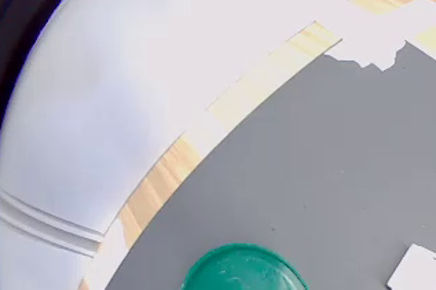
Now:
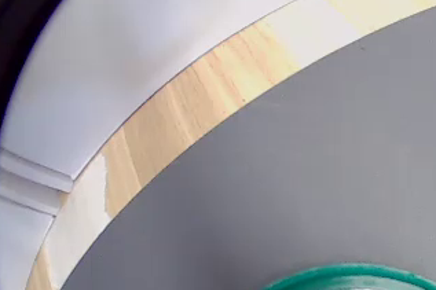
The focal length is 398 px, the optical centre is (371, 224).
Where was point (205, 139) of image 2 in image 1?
[167, 203]
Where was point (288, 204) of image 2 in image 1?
[204, 225]
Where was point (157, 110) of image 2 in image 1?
[142, 192]
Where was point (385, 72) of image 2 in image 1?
[238, 151]
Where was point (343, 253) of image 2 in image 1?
[227, 241]
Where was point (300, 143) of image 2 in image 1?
[206, 196]
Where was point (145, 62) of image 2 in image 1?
[130, 169]
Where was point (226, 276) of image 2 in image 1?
[183, 263]
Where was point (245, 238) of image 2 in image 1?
[189, 244]
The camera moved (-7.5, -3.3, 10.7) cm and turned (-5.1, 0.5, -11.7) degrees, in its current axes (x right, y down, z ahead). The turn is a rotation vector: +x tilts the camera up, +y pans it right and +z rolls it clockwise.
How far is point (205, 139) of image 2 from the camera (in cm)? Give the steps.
In image 1: (167, 203)
Lens distortion: too large to triangulate
Estimated depth ≈ 10.8 cm
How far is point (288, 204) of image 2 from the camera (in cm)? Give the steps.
In image 1: (204, 225)
Lens distortion: too large to triangulate
Estimated depth ≈ 10.5 cm
